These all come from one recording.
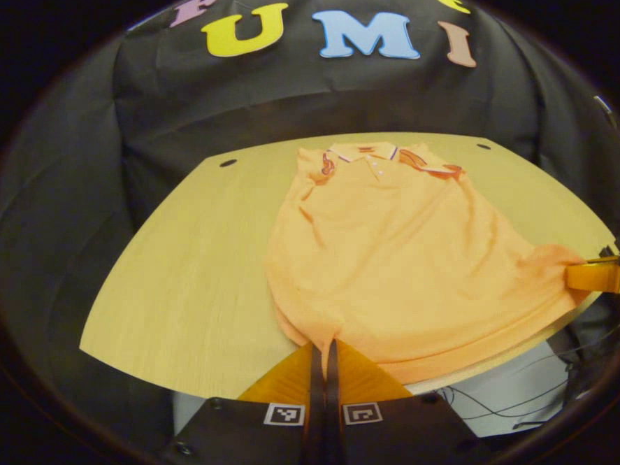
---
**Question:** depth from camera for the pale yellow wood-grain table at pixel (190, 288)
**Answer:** ~25.3 cm

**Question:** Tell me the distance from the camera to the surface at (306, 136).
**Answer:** ~79.5 cm

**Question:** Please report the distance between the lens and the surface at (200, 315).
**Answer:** ~21.9 cm

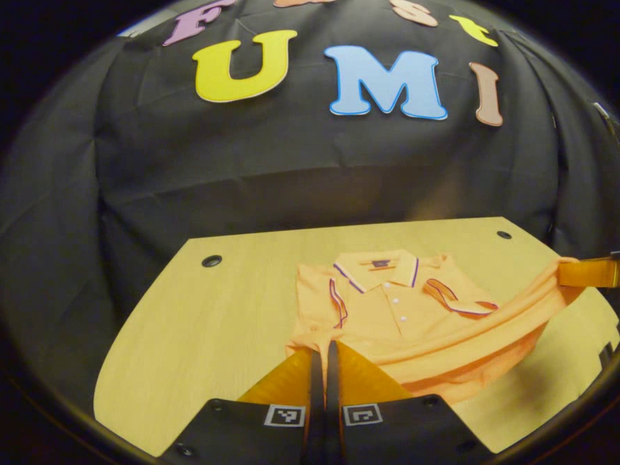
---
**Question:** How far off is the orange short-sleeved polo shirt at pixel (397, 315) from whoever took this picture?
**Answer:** ~32.1 cm

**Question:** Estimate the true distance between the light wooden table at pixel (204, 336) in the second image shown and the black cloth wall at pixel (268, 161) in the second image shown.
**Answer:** ~57.8 cm

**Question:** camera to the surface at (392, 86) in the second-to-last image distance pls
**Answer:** ~63.1 cm

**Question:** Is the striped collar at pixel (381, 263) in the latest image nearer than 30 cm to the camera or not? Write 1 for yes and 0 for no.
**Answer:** 0

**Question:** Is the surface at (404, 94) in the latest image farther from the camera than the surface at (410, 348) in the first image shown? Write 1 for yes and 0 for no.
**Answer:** 1

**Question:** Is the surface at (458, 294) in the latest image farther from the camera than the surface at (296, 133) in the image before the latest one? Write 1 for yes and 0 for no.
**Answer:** 0

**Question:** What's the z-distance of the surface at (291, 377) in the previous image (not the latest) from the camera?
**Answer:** ~9.7 cm

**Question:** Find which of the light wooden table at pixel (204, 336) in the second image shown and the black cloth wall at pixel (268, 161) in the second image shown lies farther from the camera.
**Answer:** the black cloth wall

